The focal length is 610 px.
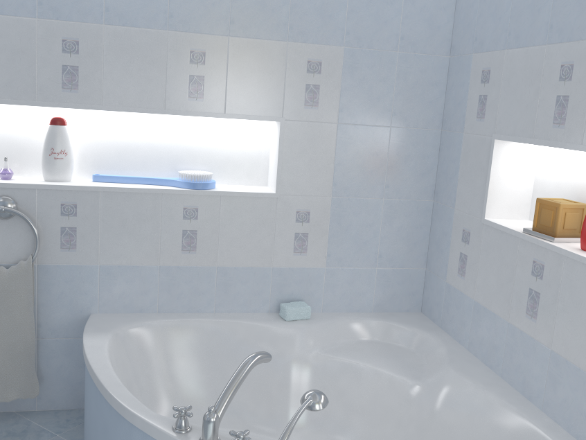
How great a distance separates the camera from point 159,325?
8.71ft

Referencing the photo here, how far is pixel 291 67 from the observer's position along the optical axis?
2646mm

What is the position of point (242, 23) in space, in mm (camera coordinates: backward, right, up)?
(-2562, -214, 827)

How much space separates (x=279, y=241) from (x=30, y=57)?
4.22 feet

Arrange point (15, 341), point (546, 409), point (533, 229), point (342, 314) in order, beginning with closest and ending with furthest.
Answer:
point (546, 409), point (533, 229), point (15, 341), point (342, 314)

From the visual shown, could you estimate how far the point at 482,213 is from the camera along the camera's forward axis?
2.49m

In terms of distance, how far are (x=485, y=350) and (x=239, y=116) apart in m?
1.39

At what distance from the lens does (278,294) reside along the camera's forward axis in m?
2.84

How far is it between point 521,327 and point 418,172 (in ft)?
3.03

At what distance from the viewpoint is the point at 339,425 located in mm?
2569

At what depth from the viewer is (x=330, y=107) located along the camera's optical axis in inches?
107

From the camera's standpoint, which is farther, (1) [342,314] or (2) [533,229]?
(1) [342,314]

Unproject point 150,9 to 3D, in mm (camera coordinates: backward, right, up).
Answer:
(-2475, -579, 857)

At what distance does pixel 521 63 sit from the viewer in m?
2.25

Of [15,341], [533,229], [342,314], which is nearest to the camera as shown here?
[533,229]

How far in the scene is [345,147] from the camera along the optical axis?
9.09 feet

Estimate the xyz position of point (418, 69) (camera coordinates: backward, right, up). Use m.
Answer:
(-2.77, 0.56, 0.68)

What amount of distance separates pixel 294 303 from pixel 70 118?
1.29 metres

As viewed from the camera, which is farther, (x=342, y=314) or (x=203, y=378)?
(x=342, y=314)

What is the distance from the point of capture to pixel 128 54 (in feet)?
8.17

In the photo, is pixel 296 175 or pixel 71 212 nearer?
pixel 71 212

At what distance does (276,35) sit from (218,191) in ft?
2.34

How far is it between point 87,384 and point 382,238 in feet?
4.70
